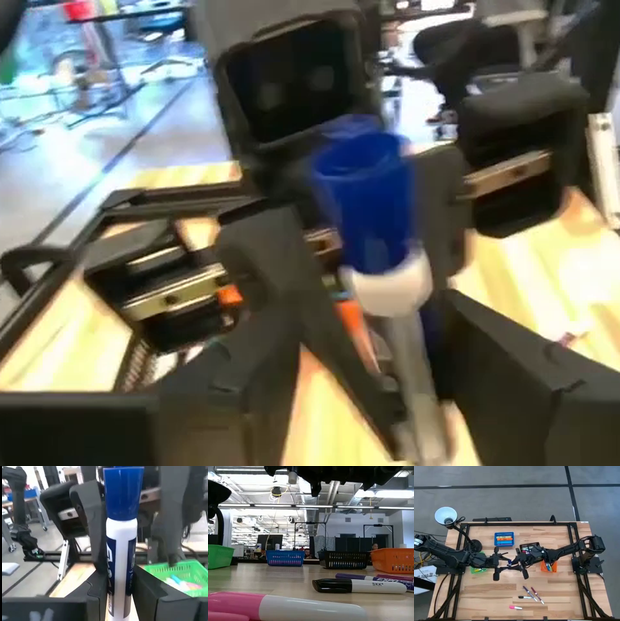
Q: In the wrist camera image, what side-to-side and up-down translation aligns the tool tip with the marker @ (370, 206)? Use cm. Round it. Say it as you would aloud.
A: Left zero centimetres and up three centimetres
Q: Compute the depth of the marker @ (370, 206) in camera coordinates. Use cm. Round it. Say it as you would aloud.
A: Eight centimetres
